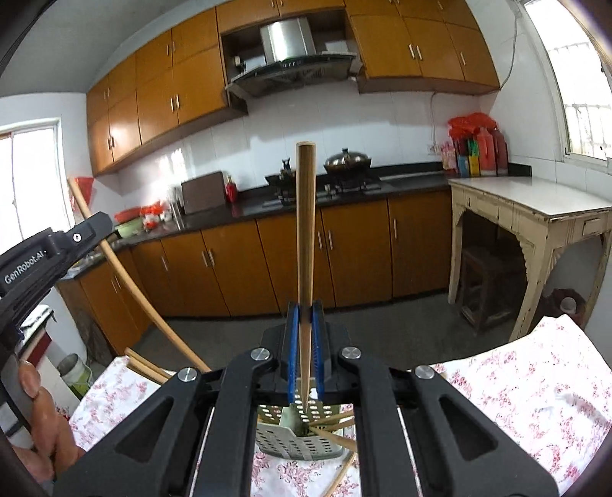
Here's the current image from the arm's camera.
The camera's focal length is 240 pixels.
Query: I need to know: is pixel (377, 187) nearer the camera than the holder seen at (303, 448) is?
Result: nope
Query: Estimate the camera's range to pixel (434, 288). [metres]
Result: 1.421 m, roughly.
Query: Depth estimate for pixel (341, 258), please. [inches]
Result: 54.4 in, roughly.
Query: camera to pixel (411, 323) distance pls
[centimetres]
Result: It's about 126.7 cm away.
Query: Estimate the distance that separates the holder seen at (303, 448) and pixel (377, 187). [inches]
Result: Approximately 54.6 in.
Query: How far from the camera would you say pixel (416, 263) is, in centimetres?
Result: The camera is 135.7 cm from pixel (416, 263).
